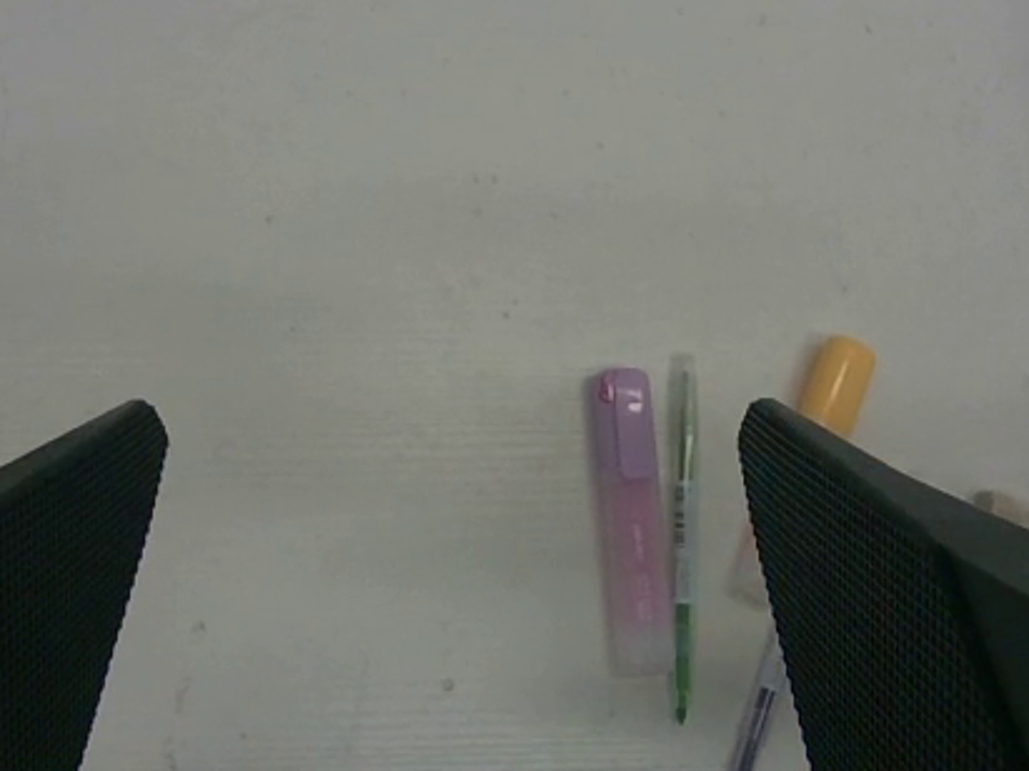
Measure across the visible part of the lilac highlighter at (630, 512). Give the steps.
Real size ≈ 11.9 cm
Edge pixels: (618, 368), (645, 675)
Size in the image = √((645 - 618)² + (675 - 368)²) = 308 px
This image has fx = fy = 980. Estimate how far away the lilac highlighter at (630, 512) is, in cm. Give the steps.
Distance = focal length × real size / size in the image = 980 × 11.9 / 308 = 37.9 cm
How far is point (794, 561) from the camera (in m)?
0.13
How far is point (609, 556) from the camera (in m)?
0.38
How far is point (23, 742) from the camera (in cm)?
10.7
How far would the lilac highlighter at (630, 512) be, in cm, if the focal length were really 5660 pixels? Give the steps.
Distance = focal length × real size / size in the image = 5660 × 11.9 / 308 = 218.7 cm
